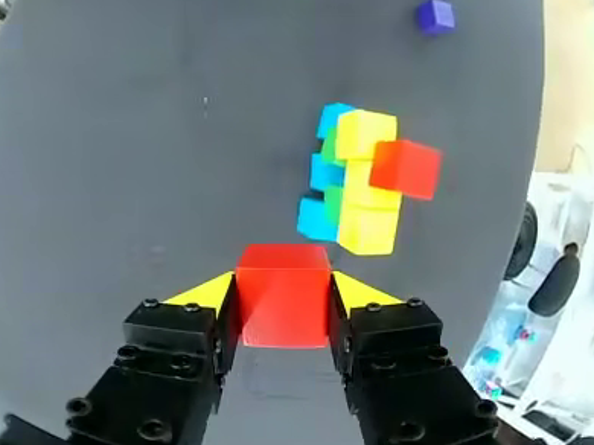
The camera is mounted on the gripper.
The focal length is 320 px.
The depth gap between the placed red cube at (405, 169) and the farther point at (430, 204) is fifteen centimetres.
The point at (19, 177) lies at roughly twenty centimetres from the camera.
The placed red cube at (405, 169) lies at a distance from the point at (43, 83) of about twenty-nine centimetres.
In this image, the depth of the point at (369, 226) is roughly twenty centimetres.
Of the point at (440, 223) and the point at (102, 212), the camera is closer to the point at (102, 212).
The point at (102, 212) and the point at (430, 204) are thirty-one centimetres apart.
From the viewpoint of this photo, the point at (43, 83) is nineteen centimetres away.
In camera coordinates, the point at (341, 227) has a depth of twenty-three centimetres.
